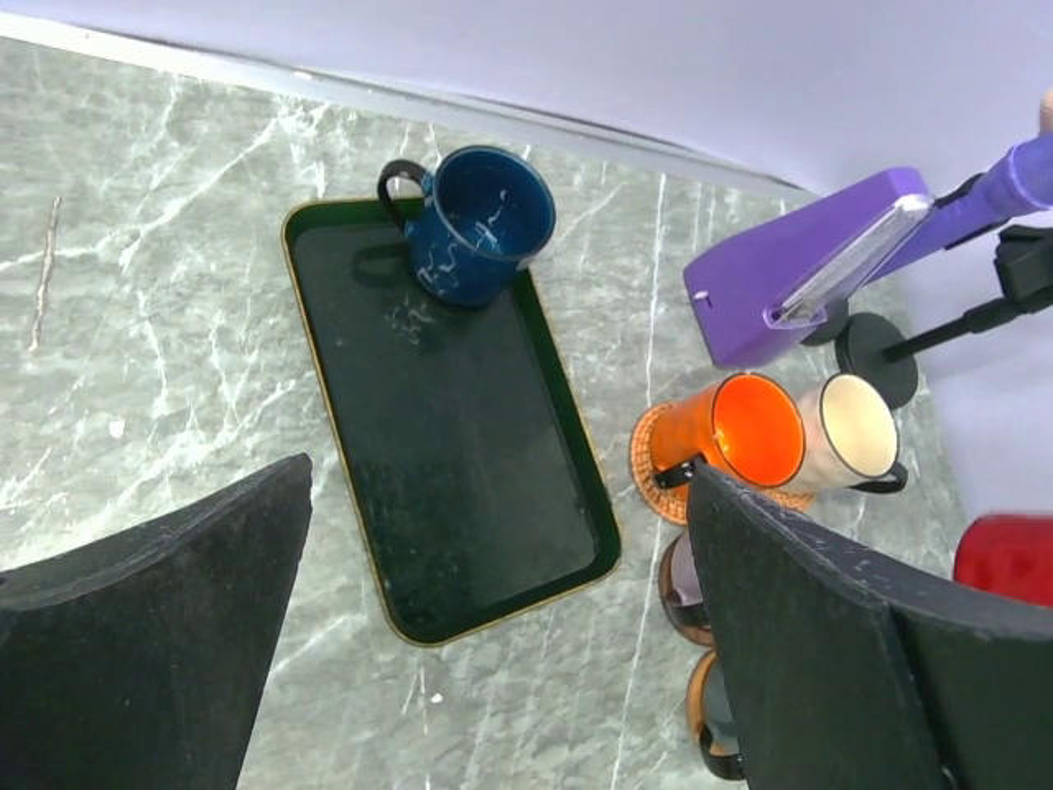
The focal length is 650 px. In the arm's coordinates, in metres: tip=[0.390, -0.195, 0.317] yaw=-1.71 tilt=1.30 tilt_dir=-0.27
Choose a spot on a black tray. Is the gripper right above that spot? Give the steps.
Black tray: pixel (466, 451)
Where the gripper would land: (310, 590)
Error right in the picture ≈ 0.095 m
Error up in the picture ≈ 0.101 m
Picture right, in the arm's axes = (cos(yaw), sin(yaw)) = (cos(-1.71), sin(-1.71)) = (-0.139, -0.990)
Picture up, in the arm's axes = (-sin(yaw), cos(yaw)) = (0.990, -0.139)
Move = error right · picture right + error up · picture up = 0.095 · (-0.139, -0.990) + 0.101 · (0.990, -0.139) = (0.087, -0.108) m
New position = tip + move = (0.390, -0.195) + (0.087, -0.108) = (0.477, -0.303) m
Distance to move = √(0.087² + (-0.108)²) = 0.139 m
Lined up (within 0.02 m)? 0.139 ≥ 0.02, so no
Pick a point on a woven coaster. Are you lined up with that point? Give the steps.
Woven coaster: pixel (663, 502)
Where the gripper would land: (310, 590)
Error right in the picture ≈ 0.263 m
Error up in the picture ≈ 0.080 m
Picture right, in the arm's axes = (cos(yaw), sin(yaw)) = (cos(-1.71), sin(-1.71)) = (-0.139, -0.990)
Picture up, in the arm's axes = (-sin(yaw), cos(yaw)) = (0.990, -0.139)
Move = error right · picture right + error up · picture up = 0.263 · (-0.139, -0.990) + 0.080 · (0.990, -0.139) = (0.043, -0.271) m
New position = tip + move = (0.390, -0.195) + (0.043, -0.271) = (0.433, -0.466) m
Distance to move = √(0.043² + (-0.271)²) = 0.274 m
Lined up (within 0.02 m)? 0.274 ≥ 0.02, so no
